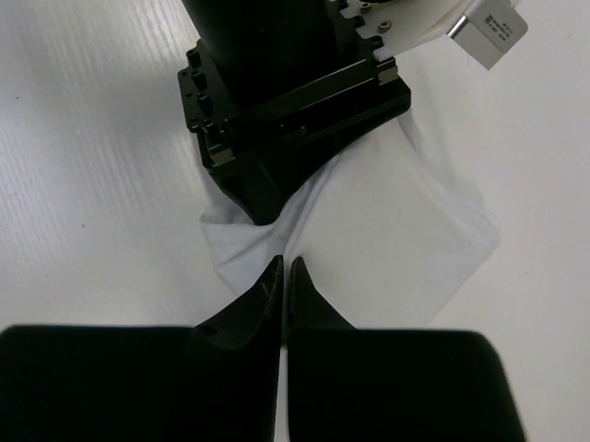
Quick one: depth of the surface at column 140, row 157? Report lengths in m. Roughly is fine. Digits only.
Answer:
0.24
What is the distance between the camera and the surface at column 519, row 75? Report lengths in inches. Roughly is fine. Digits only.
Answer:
12
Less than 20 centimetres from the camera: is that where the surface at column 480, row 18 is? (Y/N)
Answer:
Y.
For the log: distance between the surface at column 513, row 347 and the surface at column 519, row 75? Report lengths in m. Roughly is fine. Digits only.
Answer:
0.24
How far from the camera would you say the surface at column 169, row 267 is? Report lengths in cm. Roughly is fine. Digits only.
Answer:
25
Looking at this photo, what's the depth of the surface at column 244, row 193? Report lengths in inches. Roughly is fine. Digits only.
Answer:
8
